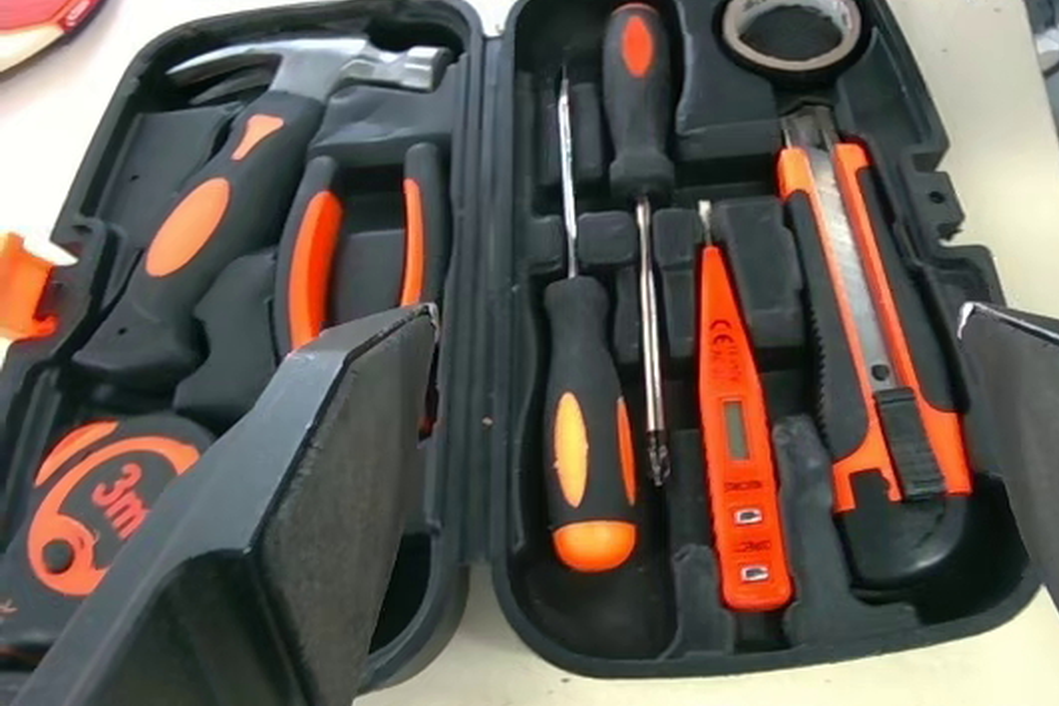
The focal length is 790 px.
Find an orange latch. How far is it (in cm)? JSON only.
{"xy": [22, 290], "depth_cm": 22.9}
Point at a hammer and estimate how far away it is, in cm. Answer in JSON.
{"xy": [222, 200], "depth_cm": 24.2}
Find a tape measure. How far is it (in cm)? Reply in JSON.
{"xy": [78, 501], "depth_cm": 19.5}
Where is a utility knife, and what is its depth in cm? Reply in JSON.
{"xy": [878, 391], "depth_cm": 21.0}
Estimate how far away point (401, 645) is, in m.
0.179
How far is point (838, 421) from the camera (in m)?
0.206
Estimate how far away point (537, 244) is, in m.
0.236
